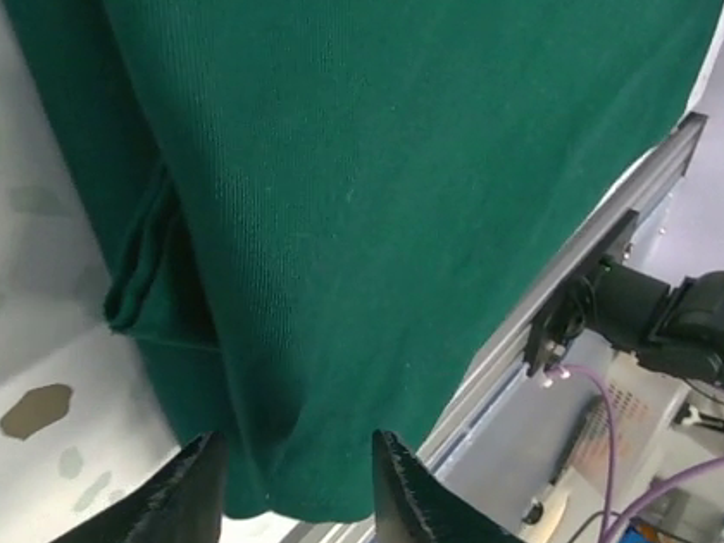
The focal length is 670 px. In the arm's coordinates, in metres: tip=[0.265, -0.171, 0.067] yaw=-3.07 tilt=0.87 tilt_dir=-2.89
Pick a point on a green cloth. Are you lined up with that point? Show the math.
Green cloth: pixel (338, 123)
Spot straight below the gripper: (267, 415)
Error right in the picture ≈ 0.026 m
Error up in the picture ≈ 0.060 m
Picture right, in the arm's axes = (cos(yaw), sin(yaw)) = (cos(-3.07), sin(-3.07)) = (-0.997, -0.072)
Picture up, in the arm's axes = (-sin(yaw), cos(yaw)) = (0.072, -0.997)
Move = error right × picture right + error up × picture up = 0.026 × (-0.997, -0.072) + 0.060 × (0.072, -0.997) = (-0.022, -0.062) m
New position = tip + move = (0.265, -0.171) + (-0.022, -0.062) = (0.243, -0.233) m
Length of the move = √((-0.022)² + (-0.062)²) = 0.066 m
Lined up (within 0.02 m)? 0.066 ≥ 0.02, so no
